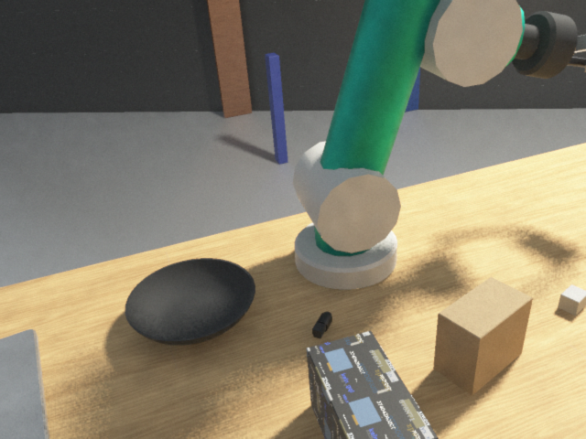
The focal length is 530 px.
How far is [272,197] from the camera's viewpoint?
8.523 ft

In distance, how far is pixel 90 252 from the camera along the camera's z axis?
2.28 metres

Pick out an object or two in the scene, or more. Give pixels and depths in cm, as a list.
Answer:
- block [572, 300]: 61.1 cm
- bowl [190, 301]: 68.6 cm
- box [481, 334]: 49.4 cm
- plug [322, 325]: 61.4 cm

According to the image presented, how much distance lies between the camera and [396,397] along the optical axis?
1.434 feet

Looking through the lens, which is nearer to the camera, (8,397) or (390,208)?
(8,397)

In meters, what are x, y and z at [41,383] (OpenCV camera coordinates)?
(-0.274, 0.179, 0.574)

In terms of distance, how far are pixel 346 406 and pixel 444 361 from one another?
15.8cm

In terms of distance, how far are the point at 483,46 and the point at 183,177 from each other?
2.42m

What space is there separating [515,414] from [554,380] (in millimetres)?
66

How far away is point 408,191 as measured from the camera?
0.91m

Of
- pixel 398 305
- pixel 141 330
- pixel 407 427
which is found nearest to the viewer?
pixel 407 427

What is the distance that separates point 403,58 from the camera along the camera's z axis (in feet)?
1.90

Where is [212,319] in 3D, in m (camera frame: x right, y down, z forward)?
(-0.099, 0.124, 0.652)

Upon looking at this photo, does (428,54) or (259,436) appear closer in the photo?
(259,436)

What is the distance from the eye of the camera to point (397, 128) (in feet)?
2.07

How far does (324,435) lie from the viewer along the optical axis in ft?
1.63

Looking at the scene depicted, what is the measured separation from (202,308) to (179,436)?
0.19 meters

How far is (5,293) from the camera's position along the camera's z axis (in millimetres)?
739
